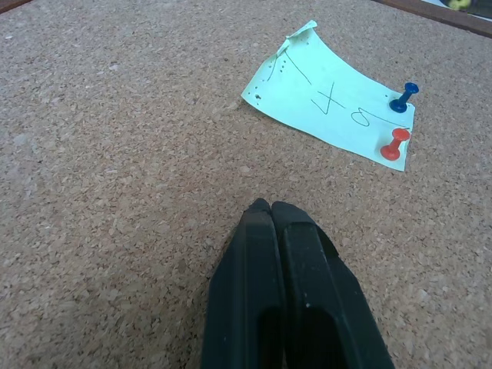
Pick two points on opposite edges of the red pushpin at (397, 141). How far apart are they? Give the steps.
Actual size ≈ 1.4 cm
Edges: (386, 158), (406, 130)
Apparent size = sqrt((406 - 386)^2 + (158 - 130)^2) = 34 px
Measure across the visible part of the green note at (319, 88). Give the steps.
Actual size ≈ 7.4 cm
Edges: (271, 55), (407, 150)
Apparent size = sqrt((407 - 271)^2 + (150 - 55)^2) = 166 px
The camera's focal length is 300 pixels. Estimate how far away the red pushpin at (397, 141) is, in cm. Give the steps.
Distance from the camera = focal length * actual size / apparent size = 300 * 1.4 / 34 = 12.4 cm
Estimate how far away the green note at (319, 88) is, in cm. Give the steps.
Distance from the camera = focal length * actual size / apparent size = 300 * 7.4 / 166 = 13.4 cm
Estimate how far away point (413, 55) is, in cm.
17.7
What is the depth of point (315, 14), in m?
0.193
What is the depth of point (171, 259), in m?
0.095
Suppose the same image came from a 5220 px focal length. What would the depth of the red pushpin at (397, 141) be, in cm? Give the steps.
Distance from the camera = focal length * actual size / apparent size = 5220 * 1.4 / 34 = 214.9 cm
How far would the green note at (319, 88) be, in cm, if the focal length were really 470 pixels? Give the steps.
Distance from the camera = focal length * actual size / apparent size = 470 * 7.4 / 166 = 21.0 cm
